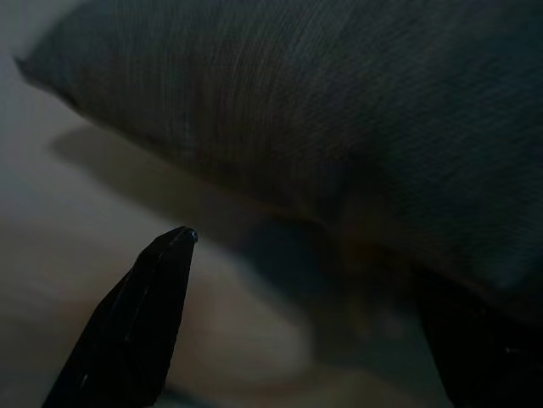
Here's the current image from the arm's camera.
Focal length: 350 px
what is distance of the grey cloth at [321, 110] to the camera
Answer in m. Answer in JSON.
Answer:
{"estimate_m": 0.073}
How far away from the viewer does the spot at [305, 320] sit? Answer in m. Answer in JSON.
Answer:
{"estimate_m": 0.155}
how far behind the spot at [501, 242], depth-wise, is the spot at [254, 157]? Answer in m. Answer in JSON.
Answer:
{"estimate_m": 0.027}
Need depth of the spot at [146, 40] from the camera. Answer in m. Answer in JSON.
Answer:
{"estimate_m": 0.101}
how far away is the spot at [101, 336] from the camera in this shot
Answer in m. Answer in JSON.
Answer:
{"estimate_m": 0.068}
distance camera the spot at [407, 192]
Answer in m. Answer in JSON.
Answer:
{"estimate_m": 0.069}
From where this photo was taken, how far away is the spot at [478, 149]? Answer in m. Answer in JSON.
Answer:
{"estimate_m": 0.062}
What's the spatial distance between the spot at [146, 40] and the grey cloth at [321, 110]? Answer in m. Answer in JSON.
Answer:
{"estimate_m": 0.061}
